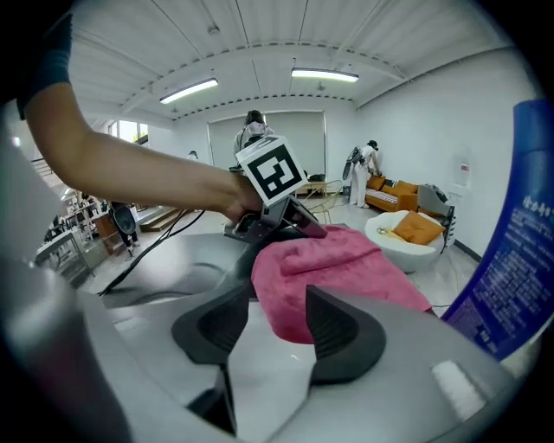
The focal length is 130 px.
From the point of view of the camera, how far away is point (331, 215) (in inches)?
97.04

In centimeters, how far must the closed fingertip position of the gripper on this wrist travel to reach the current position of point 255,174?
11.9

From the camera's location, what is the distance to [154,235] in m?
2.157

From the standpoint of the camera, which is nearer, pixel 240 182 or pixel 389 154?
pixel 240 182

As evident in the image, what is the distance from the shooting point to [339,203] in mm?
3079

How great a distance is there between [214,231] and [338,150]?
4043mm

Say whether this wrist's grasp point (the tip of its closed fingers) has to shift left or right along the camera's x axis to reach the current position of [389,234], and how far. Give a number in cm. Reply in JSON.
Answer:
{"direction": "right", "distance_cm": 132.1}

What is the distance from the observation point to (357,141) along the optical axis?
10.972 ft

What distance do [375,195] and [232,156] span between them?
3.965m

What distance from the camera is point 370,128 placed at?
268.9cm

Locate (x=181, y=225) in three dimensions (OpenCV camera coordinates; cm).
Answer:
(-205.6, 9.7, 251.8)

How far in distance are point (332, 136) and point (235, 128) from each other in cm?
294.6

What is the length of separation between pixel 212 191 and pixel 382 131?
4073 millimetres

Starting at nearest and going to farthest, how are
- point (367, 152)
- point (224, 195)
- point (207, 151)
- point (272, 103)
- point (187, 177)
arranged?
point (187, 177) → point (224, 195) → point (367, 152) → point (272, 103) → point (207, 151)

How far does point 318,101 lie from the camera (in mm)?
2948

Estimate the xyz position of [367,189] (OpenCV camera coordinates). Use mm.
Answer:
(2275, -790, 2809)

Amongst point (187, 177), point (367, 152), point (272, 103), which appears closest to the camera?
point (187, 177)

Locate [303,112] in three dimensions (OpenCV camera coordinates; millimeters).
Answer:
(823, -3197, 3152)

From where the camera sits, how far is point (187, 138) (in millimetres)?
3353

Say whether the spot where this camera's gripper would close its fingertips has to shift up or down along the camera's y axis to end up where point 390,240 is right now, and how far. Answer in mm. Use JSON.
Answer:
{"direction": "down", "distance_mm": 151}

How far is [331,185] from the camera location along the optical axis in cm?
396.6

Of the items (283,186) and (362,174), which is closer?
(283,186)

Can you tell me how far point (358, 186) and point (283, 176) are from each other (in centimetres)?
316.5

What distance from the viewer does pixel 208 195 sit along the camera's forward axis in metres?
0.161

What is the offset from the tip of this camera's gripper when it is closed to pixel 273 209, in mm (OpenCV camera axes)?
(4, -68, 72)

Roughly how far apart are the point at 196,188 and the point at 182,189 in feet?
0.057
